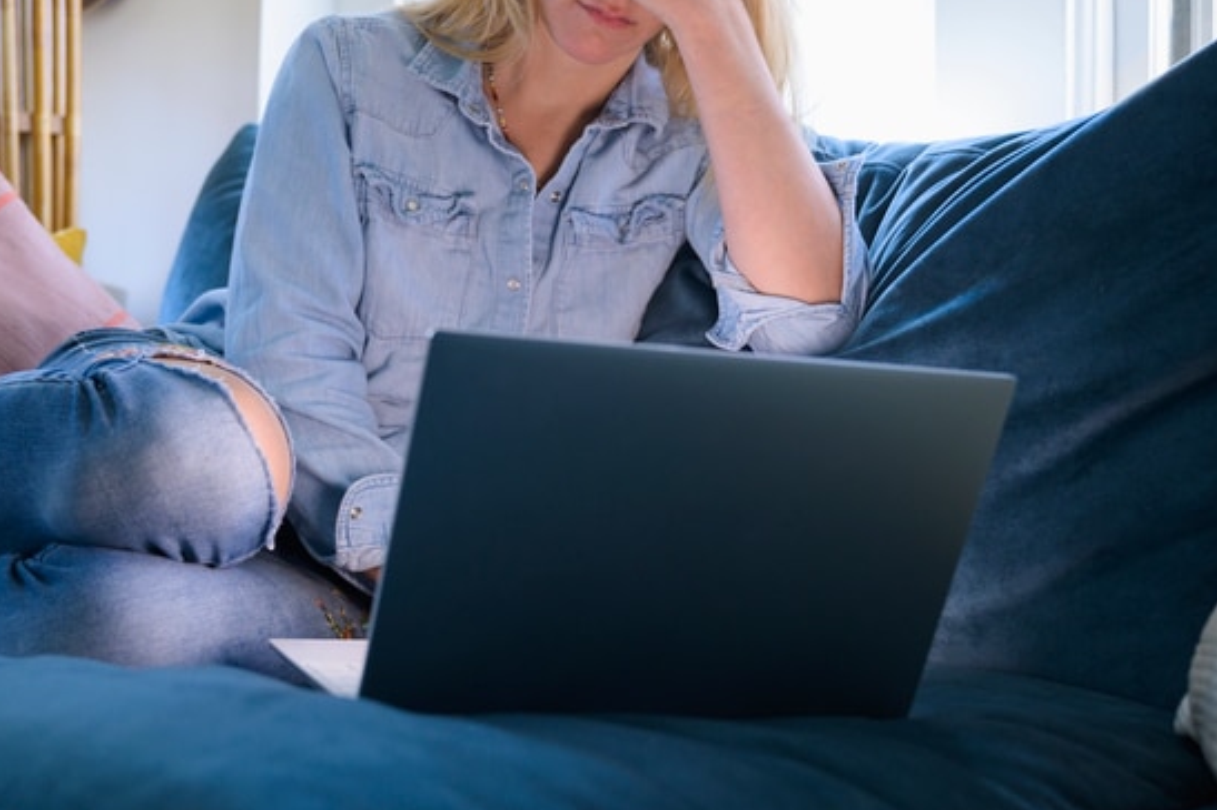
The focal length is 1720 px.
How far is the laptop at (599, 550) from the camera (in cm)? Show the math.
Edge pixels: (277, 643), (921, 680)
Physical size ≈ 27.8 cm
Size in pixels = √((921 − 277)² + (680 − 643)²) = 645 px
Depth = focal length × physical size ÷ size in pixels = 1720 × 27.8 ÷ 645 = 74.1 cm
